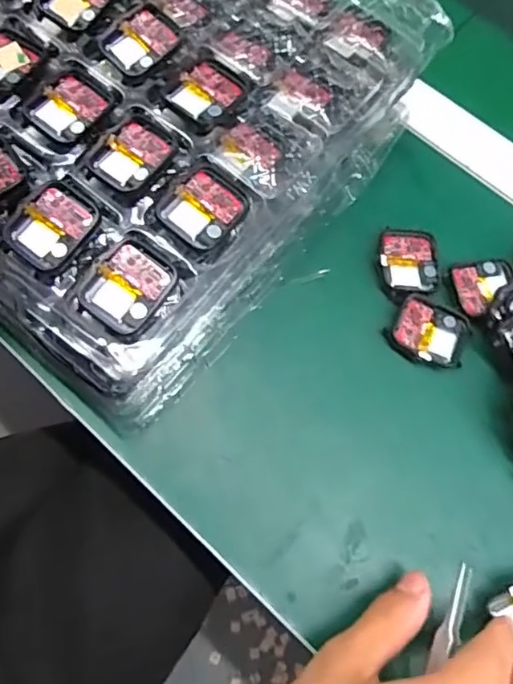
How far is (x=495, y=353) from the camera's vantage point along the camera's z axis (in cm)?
35.1

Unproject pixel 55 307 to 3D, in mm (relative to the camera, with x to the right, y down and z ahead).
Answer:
(-101, -18, 270)

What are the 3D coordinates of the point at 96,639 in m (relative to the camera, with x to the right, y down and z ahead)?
(-0.110, 0.199, 0.391)

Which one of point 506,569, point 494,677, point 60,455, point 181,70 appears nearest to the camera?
point 494,677

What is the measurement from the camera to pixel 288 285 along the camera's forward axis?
345 millimetres

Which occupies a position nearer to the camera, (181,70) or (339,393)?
(181,70)

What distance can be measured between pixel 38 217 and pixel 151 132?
7.5 cm

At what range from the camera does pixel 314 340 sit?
35.0 cm

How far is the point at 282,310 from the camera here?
13.63 inches

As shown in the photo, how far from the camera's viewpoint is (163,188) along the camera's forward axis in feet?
0.91

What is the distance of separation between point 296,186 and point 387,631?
0.22m

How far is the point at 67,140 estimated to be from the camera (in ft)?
0.92

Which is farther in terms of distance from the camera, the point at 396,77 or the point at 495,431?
the point at 495,431

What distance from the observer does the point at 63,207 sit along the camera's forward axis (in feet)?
0.88

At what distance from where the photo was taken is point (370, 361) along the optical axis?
353mm

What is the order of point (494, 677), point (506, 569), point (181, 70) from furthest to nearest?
point (506, 569), point (181, 70), point (494, 677)

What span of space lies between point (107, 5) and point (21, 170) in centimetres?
11.7

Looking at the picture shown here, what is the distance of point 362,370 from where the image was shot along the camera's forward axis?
35.2 cm

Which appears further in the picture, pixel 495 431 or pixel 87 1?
pixel 495 431

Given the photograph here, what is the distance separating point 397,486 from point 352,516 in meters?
0.03

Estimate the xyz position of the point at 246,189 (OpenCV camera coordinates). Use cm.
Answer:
(-0.6, -8.1, 28.5)

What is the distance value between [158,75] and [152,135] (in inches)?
1.64

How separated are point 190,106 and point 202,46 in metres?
0.04
